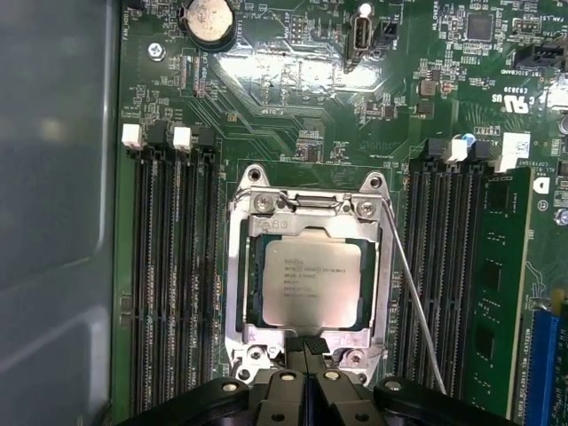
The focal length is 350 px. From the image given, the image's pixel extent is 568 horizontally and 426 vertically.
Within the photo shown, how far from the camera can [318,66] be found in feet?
0.53

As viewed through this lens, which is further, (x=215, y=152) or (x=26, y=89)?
(x=215, y=152)

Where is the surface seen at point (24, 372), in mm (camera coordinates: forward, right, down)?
(113, -84, 50)

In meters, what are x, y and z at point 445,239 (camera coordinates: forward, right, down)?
(0.165, 0.077, 0.010)

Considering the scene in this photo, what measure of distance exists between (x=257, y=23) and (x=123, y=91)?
68mm

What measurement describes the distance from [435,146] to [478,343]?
92mm

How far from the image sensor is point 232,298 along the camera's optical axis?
0.16 metres

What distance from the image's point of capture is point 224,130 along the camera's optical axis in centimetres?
16.1

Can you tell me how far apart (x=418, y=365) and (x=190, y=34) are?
0.19 meters

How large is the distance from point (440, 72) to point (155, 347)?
185mm

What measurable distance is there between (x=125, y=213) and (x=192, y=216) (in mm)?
31

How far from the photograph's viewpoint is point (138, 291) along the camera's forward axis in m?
0.16

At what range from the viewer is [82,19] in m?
0.13

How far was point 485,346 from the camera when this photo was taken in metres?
0.15

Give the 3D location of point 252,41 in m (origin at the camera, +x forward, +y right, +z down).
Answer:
(0.159, -0.014, -0.081)

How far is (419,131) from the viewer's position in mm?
165

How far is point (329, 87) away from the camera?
0.531 feet

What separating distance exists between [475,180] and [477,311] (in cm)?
6.1

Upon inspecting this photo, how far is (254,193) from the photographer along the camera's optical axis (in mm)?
157

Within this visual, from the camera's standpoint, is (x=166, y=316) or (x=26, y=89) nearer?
(x=26, y=89)

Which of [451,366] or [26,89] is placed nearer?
[26,89]
